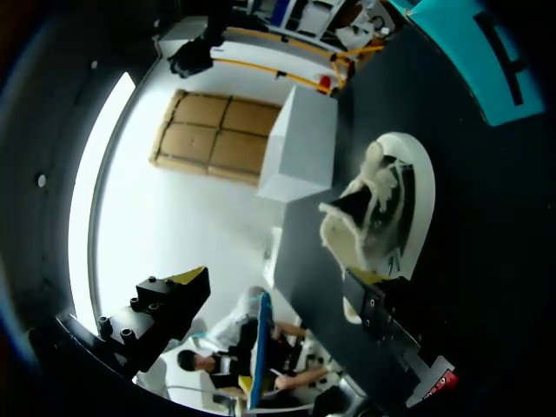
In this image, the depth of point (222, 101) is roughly 1.5 meters.
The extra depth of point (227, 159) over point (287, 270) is 0.8 meters.
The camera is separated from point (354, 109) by 0.4 meters.
